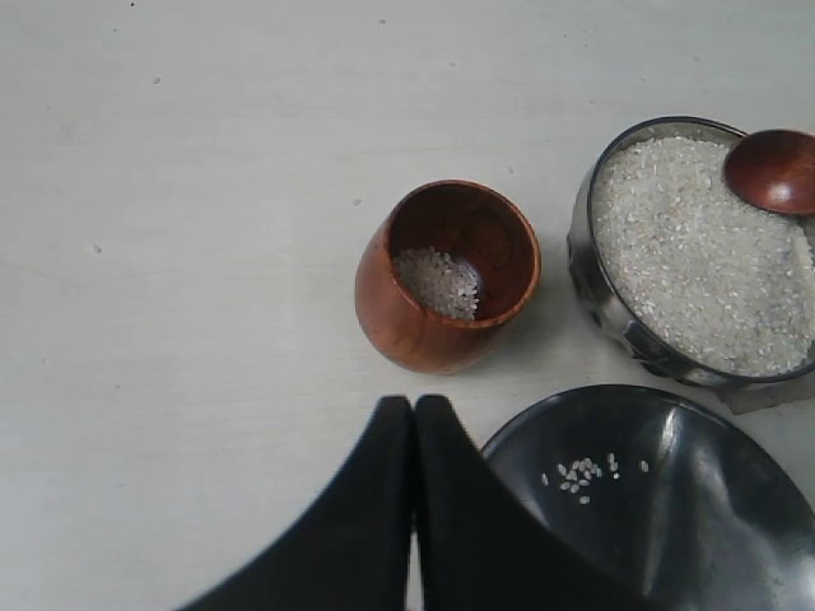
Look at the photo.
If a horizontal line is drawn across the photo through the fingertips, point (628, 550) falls below it.
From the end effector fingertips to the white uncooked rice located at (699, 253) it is 9 in.
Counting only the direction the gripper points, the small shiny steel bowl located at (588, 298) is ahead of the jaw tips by 7 in.
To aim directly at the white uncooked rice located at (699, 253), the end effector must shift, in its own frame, down.
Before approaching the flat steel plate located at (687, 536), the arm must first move 5 in to the right and 6 in down.
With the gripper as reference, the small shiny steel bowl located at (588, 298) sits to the right.
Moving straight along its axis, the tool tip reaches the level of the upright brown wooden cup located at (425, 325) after 5 in.
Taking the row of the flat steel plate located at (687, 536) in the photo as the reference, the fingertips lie above it.
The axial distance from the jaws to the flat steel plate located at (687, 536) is 5 in.
